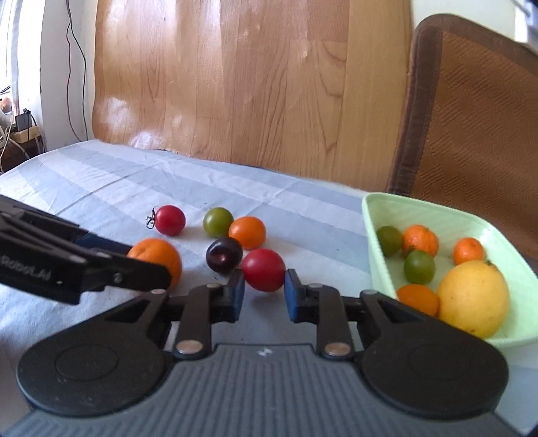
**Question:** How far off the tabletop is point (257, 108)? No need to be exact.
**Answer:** Approximately 0.10 m

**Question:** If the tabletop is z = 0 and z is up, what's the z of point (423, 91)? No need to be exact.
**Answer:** Approximately 0.18 m

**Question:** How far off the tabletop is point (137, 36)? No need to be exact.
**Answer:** Approximately 0.27 m

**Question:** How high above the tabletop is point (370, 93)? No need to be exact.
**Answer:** Approximately 0.15 m

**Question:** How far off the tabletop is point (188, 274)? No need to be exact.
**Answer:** Approximately 0.00 m

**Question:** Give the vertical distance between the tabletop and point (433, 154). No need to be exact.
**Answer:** Approximately 0.09 m

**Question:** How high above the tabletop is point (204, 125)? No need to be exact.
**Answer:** Approximately 0.06 m

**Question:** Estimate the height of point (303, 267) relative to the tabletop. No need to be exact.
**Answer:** Approximately 0.00 m

